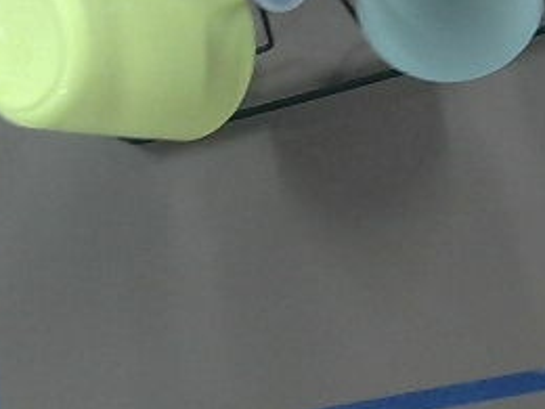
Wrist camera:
distance camera the point at (359, 206) About 473 mm
camera distance: the point at (344, 28) less than the point at (449, 1)? Write 1 for yes and 0 for no. 0
Along the viewing direction, how far away is the point at (430, 271)? About 464 mm
